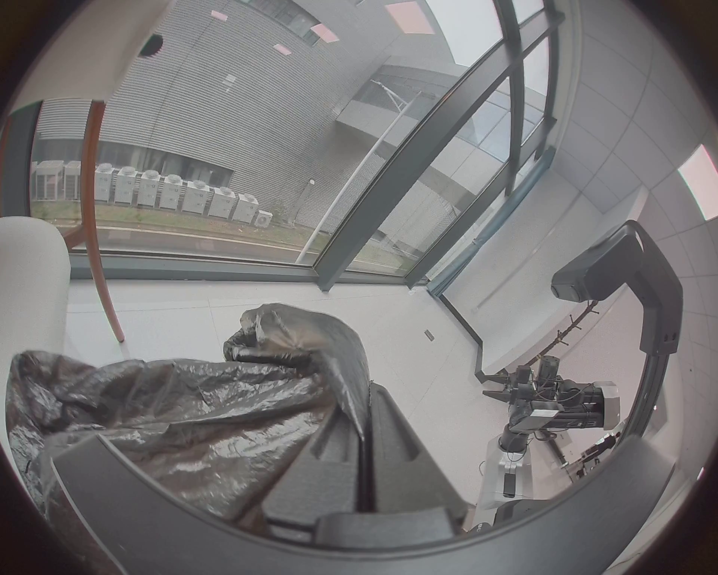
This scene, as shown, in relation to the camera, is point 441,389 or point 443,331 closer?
point 441,389

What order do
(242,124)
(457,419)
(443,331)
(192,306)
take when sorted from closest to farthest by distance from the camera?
(242,124) < (192,306) < (457,419) < (443,331)

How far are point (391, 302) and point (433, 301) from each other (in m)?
1.189

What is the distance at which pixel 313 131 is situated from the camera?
576 millimetres

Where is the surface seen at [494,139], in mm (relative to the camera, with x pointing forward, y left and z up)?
(1148, -1119, 1231)

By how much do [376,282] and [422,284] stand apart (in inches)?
51.62

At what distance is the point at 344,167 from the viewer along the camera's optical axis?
2.561 feet

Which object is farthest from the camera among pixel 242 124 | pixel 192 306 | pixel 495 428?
pixel 495 428

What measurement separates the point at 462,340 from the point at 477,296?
79.2 cm

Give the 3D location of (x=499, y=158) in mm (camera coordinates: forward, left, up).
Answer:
(1417, -1371, 1266)

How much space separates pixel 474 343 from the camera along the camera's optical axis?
99.35 inches

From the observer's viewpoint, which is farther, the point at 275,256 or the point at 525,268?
the point at 525,268

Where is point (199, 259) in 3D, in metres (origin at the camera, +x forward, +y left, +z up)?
(0.644, 0.646, 0.115)

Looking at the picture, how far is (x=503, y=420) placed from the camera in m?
1.428

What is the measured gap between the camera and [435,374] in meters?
1.259

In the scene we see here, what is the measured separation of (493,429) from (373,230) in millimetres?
1835

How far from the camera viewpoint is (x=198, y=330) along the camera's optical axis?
52.2 cm

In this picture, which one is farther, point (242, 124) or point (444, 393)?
point (444, 393)

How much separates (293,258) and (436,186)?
3.712ft

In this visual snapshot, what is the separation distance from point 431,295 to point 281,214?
247.1 centimetres

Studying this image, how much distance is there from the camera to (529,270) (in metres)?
2.149

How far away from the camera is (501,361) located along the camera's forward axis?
1581 millimetres

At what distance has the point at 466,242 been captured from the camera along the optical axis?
99.92 inches
